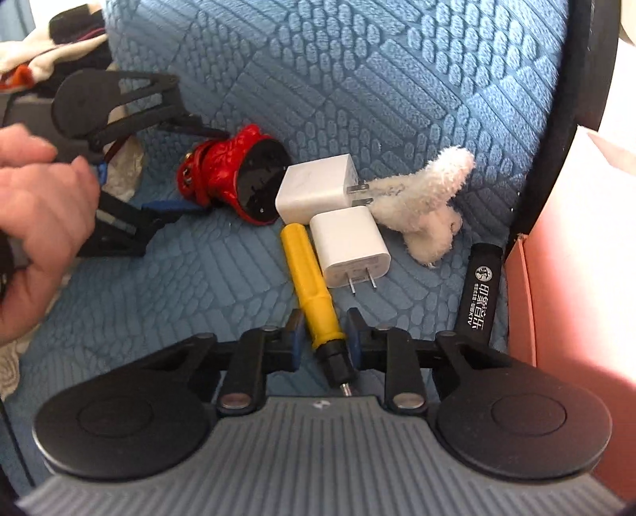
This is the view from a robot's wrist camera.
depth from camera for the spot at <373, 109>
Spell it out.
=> fifteen centimetres
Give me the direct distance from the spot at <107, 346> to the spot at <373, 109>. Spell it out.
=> twenty-six centimetres
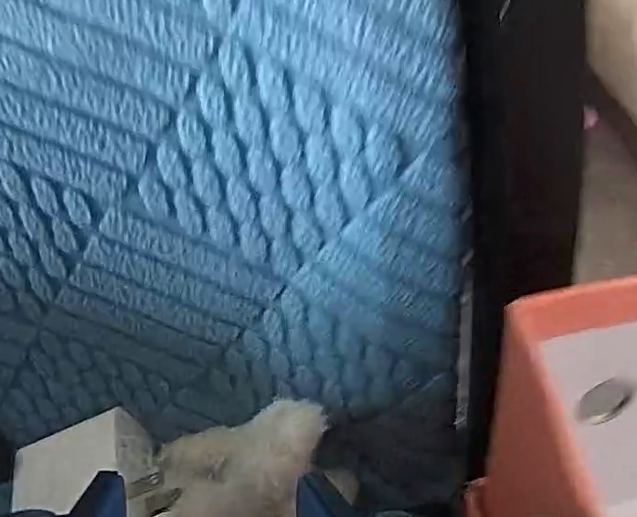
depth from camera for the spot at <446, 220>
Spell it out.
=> eighteen centimetres
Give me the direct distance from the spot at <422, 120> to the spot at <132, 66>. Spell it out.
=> seven centimetres
